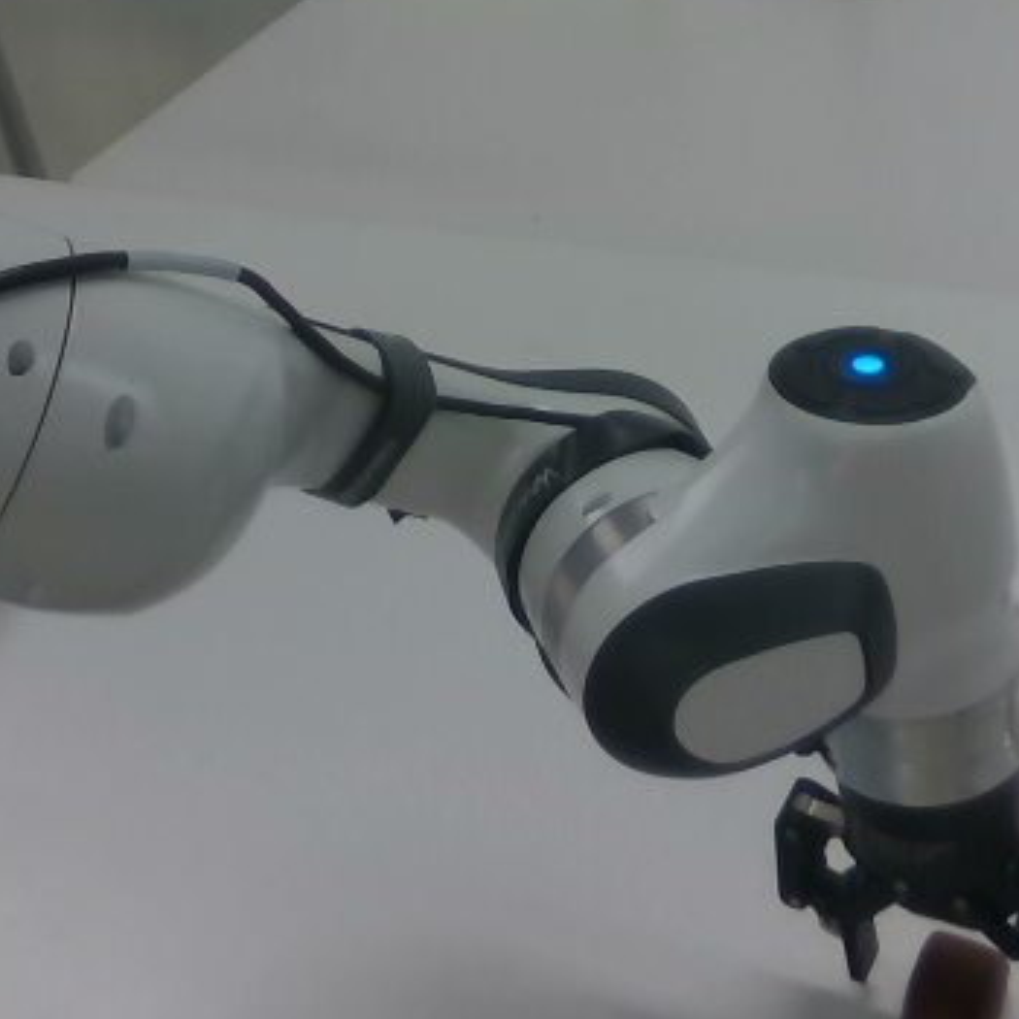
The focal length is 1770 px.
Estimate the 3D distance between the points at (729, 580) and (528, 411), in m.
0.121
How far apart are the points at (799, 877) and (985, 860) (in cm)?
11.1
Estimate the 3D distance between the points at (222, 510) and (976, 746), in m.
0.313
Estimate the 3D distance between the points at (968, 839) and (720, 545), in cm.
19.1
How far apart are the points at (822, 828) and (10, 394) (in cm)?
45.1
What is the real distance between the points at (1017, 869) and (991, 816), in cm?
4.3
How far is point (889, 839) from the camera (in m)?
0.700
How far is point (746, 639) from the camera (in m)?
0.588
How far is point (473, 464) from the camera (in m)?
0.678
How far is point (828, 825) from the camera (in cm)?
76.7
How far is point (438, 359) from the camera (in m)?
0.673
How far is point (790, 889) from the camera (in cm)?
79.4
